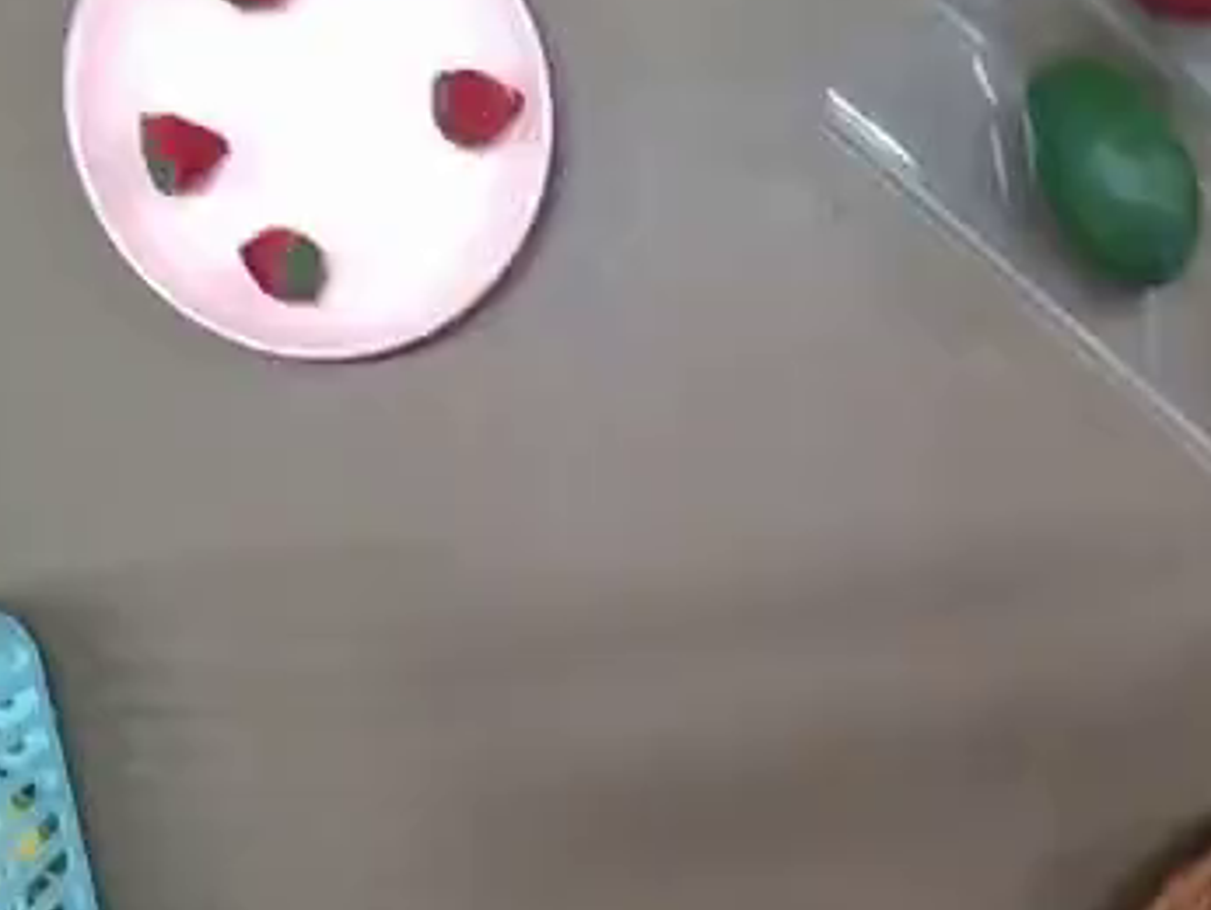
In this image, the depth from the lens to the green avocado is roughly 0.516 m.
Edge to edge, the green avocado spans 0.054 m.
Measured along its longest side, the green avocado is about 0.097 m.
